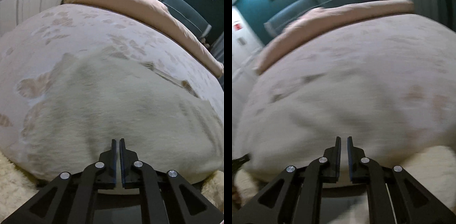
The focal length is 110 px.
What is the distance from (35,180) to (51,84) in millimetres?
151

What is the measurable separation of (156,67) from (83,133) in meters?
0.297

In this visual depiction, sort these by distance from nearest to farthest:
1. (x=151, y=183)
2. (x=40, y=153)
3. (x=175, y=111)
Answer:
(x=151, y=183)
(x=40, y=153)
(x=175, y=111)

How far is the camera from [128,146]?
134mm

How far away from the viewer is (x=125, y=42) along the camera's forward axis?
32.1 cm

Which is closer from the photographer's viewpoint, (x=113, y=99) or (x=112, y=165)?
(x=112, y=165)

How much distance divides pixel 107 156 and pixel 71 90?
0.348ft

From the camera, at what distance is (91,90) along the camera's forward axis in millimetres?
155

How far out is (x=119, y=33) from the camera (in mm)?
345

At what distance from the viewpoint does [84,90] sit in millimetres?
153

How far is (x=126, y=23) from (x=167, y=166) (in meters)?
0.642

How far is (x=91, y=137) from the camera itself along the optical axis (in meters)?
0.130

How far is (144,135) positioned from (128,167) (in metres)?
0.079

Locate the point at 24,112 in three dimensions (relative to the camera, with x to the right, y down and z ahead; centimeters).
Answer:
(-13.5, 0.0, 13.0)

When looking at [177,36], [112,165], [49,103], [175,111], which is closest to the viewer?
[112,165]

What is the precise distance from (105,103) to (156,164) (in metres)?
0.110

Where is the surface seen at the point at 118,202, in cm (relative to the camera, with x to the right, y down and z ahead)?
(1.0, 16.7, 15.4)

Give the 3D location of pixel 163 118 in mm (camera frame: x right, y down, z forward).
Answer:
(86, 11, 171)

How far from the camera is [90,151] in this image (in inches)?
4.87

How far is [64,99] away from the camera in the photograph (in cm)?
14.4

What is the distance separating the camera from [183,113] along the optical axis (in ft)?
0.646

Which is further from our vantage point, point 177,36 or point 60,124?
point 177,36

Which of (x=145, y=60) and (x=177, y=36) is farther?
(x=177, y=36)
